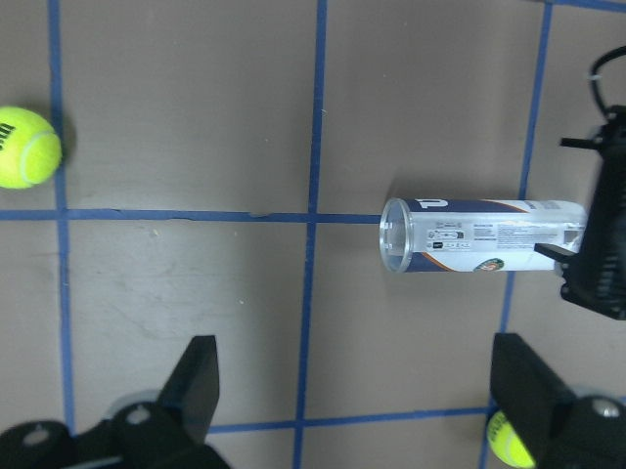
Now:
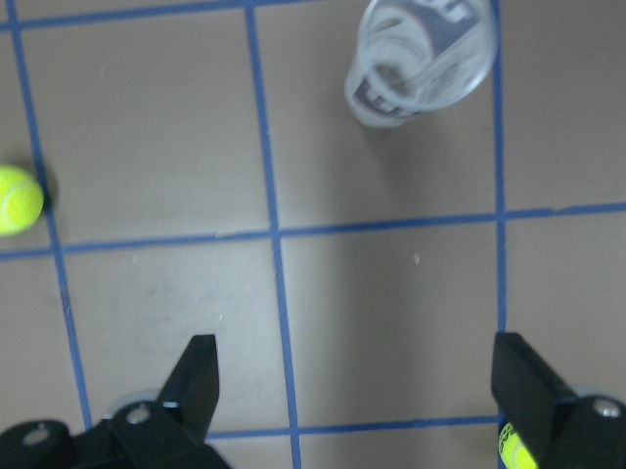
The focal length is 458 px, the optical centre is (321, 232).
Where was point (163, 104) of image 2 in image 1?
[213, 68]
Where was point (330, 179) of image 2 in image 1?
[372, 171]
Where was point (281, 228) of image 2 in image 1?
[317, 214]
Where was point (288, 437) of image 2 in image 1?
[291, 429]
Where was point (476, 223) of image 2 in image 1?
hidden
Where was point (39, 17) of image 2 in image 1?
out of view
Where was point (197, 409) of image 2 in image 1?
on the gripper
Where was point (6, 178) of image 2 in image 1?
[29, 122]
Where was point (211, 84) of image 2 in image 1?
[268, 56]
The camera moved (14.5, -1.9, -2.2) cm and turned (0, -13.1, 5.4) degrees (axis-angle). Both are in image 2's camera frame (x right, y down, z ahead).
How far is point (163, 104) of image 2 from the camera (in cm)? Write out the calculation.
Same point in image 1: (213, 68)
Lens distortion: small
With the camera's turn undone = (213, 68) rotated by (0, 13.1, -5.4) degrees = (305, 79)
Shift in x = 305 - 163 = 142 px
Pixels from centre = 305 - 321 = -16 px
Depth = (focal length * move right - pixels from centre * move ahead) / shift = (458 * 14.5 - (-16) * (-2.2)) / 142 = (6641 - 35.2) / 142 = 6605.8 / 142 = 46.5 cm
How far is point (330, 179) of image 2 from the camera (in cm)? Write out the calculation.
Same point in image 1: (372, 171)
Lens distortion: small
With the camera's turn undone = (372, 171) rotated by (0, 13.1, -5.4) degrees = (476, 158)
Shift in x = 476 - 330 = 146 px
Pixels from centre = 476 - 321 = 155 px
Depth = (focal length * move right - pixels from centre * move ahead) / shift = (458 * 14.5 - 155 * (-2.2)) / 146 = (6641 - (-341)) / 146 = 6982 / 146 = 47.8 cm
